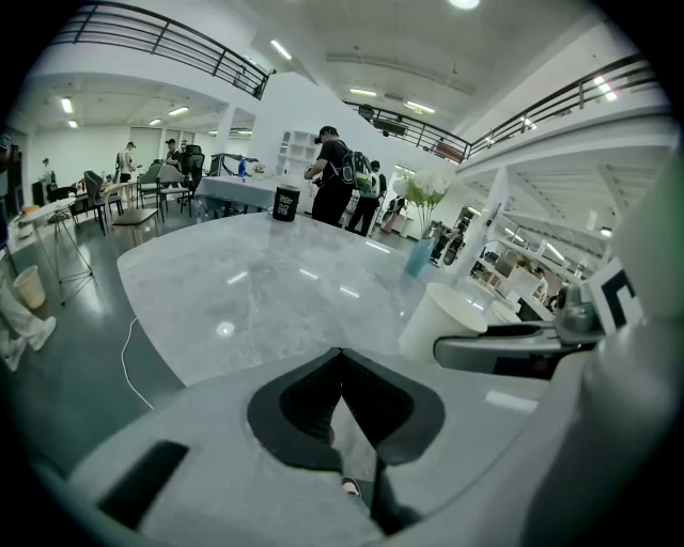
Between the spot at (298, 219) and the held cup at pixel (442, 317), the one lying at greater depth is the spot at (298, 219).
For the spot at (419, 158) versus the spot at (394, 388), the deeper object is the spot at (419, 158).
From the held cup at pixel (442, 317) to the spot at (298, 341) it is 15.4 centimetres.
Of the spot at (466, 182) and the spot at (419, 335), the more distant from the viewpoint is the spot at (466, 182).
